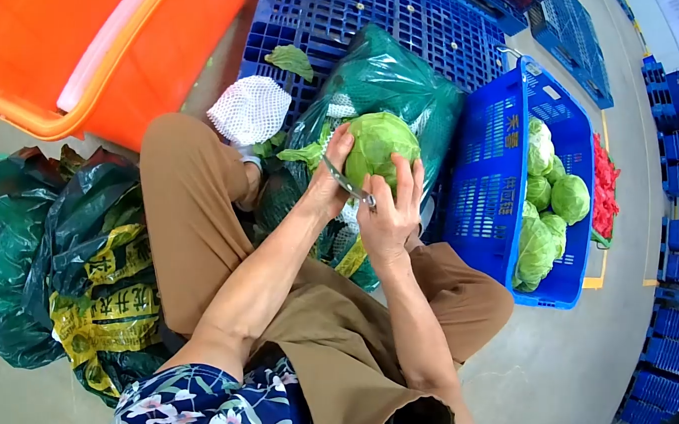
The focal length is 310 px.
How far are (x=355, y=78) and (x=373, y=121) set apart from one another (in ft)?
1.36

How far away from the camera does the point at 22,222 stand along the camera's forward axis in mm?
345

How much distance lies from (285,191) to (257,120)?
8.15 inches

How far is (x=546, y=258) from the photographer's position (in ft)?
2.00

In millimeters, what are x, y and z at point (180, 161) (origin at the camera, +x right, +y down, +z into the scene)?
(-193, -64, 339)

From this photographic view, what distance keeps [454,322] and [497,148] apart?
0.54 meters

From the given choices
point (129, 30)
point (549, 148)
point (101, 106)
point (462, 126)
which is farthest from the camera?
point (462, 126)

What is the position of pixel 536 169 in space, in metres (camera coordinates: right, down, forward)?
(0.625, -0.132, 0.813)

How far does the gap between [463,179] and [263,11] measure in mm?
836

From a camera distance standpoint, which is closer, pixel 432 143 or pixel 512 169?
pixel 512 169

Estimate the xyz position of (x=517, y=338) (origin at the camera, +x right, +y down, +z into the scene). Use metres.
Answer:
(0.987, 0.650, 1.350)

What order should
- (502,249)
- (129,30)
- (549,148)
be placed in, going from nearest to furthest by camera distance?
(129,30) → (502,249) → (549,148)

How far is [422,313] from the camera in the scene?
394 millimetres

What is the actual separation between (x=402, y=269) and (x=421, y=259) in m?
0.33

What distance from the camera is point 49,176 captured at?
0.41 meters

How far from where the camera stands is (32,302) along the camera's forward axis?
0.34 m

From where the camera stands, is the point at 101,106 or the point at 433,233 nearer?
the point at 101,106

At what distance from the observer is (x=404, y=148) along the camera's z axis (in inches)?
16.14

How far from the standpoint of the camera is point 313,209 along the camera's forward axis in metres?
0.44

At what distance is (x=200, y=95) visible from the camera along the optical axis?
889mm

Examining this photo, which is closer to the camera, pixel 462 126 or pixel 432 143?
pixel 432 143

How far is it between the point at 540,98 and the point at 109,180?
1.25m

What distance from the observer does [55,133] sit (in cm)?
27.3
